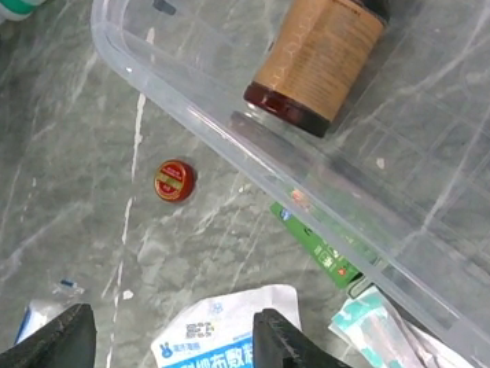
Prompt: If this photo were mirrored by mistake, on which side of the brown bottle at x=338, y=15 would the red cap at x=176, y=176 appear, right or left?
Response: right

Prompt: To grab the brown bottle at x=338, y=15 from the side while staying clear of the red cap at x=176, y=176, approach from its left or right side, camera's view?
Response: right

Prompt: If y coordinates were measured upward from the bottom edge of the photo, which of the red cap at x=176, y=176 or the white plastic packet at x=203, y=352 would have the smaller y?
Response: the white plastic packet

